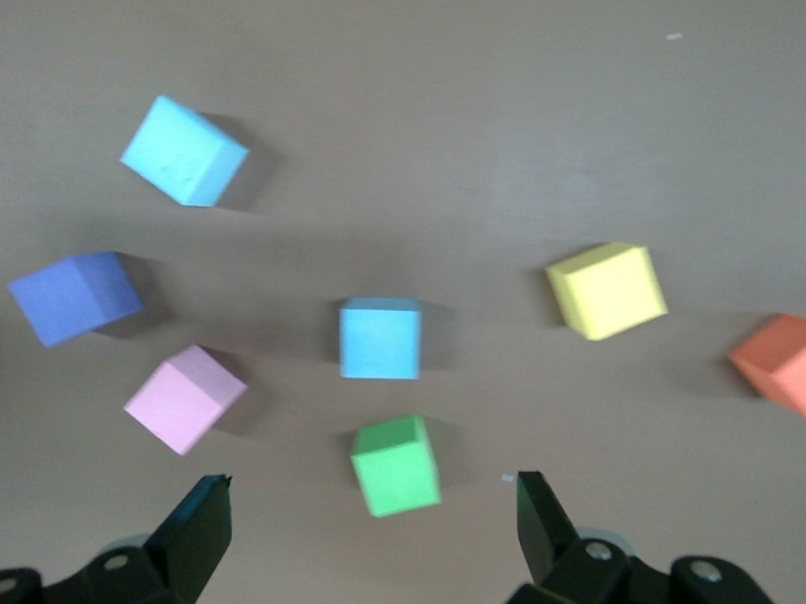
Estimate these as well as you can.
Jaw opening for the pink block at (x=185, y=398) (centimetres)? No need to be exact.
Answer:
roughly 8 cm
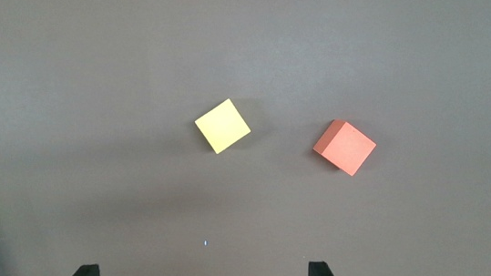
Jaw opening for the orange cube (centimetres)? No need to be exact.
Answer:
roughly 8 cm
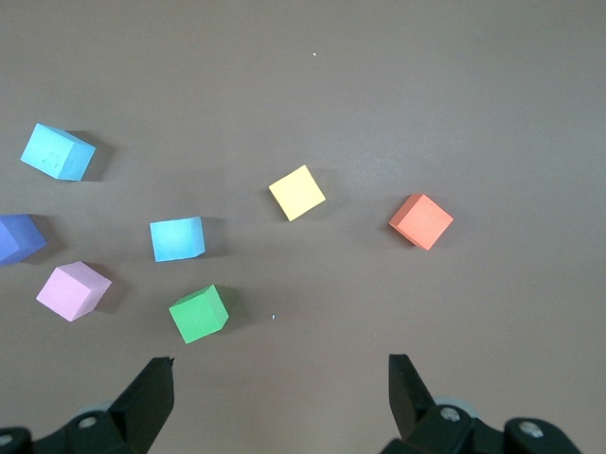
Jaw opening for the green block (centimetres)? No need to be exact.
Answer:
roughly 8 cm
